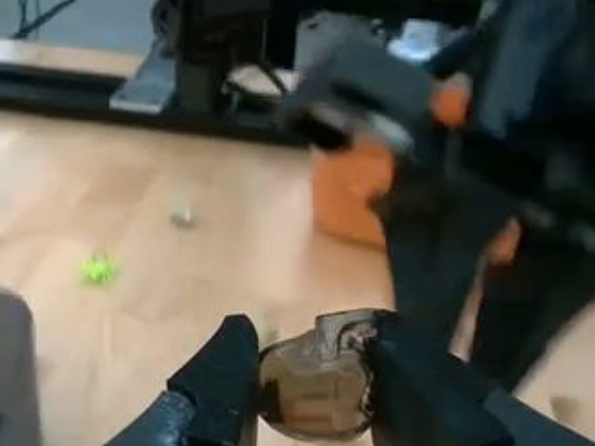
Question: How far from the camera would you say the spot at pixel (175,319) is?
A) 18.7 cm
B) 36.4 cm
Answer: B

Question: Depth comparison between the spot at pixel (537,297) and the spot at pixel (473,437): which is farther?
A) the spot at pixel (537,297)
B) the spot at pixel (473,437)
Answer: A

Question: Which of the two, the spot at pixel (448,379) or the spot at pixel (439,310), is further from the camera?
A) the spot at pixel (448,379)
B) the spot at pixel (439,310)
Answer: B

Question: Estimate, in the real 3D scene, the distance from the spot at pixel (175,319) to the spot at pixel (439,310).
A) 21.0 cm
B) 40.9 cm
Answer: A

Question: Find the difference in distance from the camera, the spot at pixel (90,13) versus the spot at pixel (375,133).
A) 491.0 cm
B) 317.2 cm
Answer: B

